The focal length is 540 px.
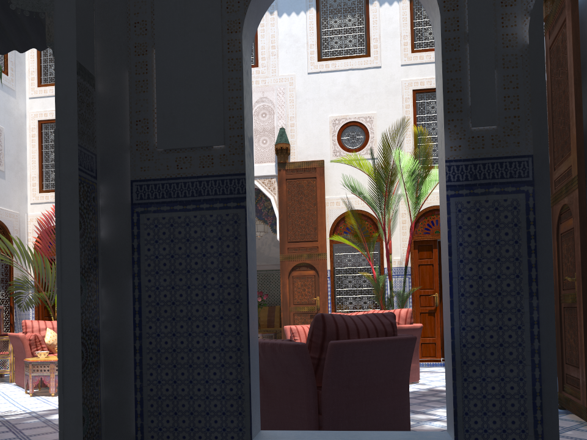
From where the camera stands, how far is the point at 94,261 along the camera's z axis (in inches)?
77.8

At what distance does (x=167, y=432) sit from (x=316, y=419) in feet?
2.59

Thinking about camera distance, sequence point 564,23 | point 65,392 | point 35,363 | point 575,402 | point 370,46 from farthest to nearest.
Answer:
point 370,46, point 35,363, point 564,23, point 575,402, point 65,392

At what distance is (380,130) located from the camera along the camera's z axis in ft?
22.0

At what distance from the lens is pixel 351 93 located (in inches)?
269

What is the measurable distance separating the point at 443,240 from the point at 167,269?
989mm

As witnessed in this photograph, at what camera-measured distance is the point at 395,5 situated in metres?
6.95

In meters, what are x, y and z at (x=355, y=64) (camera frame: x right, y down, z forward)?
(0.75, -1.87, 6.89)

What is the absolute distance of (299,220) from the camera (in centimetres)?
659

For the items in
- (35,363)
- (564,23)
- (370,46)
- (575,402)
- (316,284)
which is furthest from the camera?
(370,46)

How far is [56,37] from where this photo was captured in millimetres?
1849

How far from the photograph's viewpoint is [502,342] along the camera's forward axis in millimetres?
1776

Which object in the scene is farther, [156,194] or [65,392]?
[156,194]

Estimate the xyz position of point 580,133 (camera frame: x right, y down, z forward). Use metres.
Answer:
(1.56, -0.46, 3.04)

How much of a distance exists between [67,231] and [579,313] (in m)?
2.64

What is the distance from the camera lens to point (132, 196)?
203 centimetres

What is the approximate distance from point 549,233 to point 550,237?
0.05ft

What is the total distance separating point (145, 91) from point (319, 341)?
132 centimetres

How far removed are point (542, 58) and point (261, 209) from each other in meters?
5.38

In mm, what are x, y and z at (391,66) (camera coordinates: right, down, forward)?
(1178, -1826, 6831)

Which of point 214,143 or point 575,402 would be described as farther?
point 575,402

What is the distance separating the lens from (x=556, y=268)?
340 cm

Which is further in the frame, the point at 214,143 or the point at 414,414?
the point at 414,414
